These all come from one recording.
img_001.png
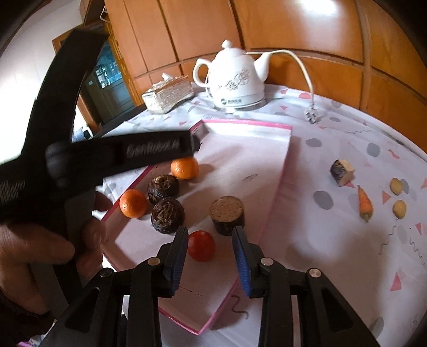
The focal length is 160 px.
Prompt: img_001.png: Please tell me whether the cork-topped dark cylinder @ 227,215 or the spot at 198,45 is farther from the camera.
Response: The spot at 198,45

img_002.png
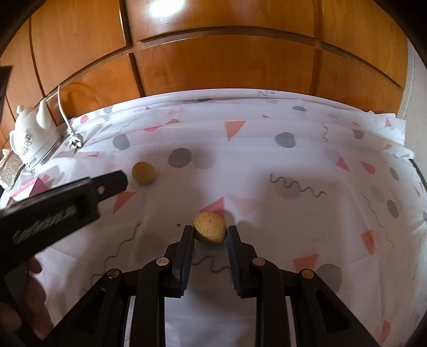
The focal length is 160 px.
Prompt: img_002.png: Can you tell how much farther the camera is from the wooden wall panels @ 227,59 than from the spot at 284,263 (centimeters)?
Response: ~14.0 cm

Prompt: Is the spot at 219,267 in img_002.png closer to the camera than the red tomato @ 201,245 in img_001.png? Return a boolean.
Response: True

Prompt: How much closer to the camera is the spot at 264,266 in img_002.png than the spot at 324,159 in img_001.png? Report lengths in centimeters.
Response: 13.4 cm

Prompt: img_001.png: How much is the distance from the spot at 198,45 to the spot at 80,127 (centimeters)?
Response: ~236.4 cm

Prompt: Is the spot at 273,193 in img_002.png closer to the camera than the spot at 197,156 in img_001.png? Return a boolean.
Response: True

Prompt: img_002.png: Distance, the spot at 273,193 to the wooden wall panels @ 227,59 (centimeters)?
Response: ~27.7 cm

